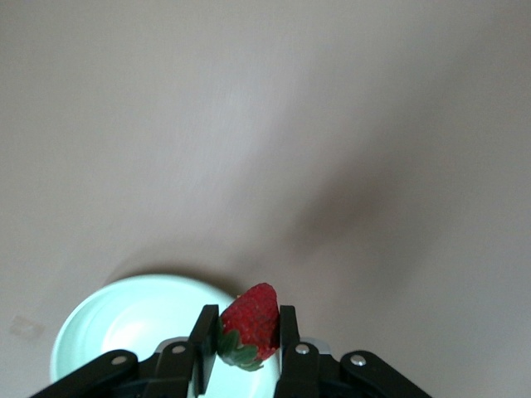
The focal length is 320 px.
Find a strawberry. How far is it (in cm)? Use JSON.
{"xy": [247, 325], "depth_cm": 13.7}
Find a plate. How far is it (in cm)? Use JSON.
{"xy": [141, 311], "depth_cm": 28.8}
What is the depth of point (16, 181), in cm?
27.5
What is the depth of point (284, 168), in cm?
26.6
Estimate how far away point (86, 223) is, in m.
0.280
